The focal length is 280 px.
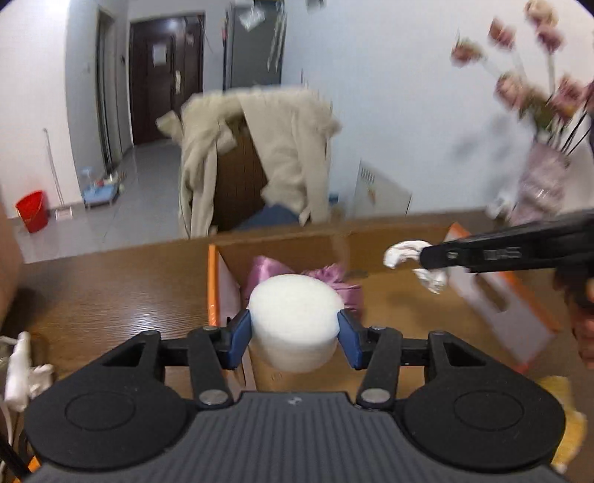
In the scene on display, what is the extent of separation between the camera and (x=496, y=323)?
10.77 inches

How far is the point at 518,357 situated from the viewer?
23.3 cm

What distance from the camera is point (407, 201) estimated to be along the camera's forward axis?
107.8cm

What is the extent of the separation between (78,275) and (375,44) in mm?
1424

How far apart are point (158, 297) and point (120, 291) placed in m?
0.059

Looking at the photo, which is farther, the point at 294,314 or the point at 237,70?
the point at 237,70

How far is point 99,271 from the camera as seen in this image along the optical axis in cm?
32.4

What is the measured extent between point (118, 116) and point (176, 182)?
175.1 cm

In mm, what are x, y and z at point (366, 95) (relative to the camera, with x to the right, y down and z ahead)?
(352, -763, 1208)

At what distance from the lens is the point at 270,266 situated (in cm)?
27.6

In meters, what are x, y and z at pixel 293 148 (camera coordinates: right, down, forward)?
(-0.009, -0.324, 0.862)

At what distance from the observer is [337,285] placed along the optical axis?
270mm

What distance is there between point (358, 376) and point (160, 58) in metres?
4.543

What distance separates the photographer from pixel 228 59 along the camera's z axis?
2.115 m

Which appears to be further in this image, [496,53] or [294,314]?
[496,53]

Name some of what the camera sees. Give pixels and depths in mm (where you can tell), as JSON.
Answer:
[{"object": "white foam cylinder", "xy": [293, 320], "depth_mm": 130}, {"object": "brown wooden table", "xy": [111, 282], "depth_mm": 310}, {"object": "yellow plush", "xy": [568, 438]}, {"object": "cloth", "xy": [405, 256]}, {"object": "beige coat", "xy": [275, 148], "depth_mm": 851}, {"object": "open cardboard box", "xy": [394, 297], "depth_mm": 326}]

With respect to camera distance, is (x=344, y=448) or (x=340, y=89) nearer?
(x=344, y=448)

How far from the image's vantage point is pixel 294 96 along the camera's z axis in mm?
814
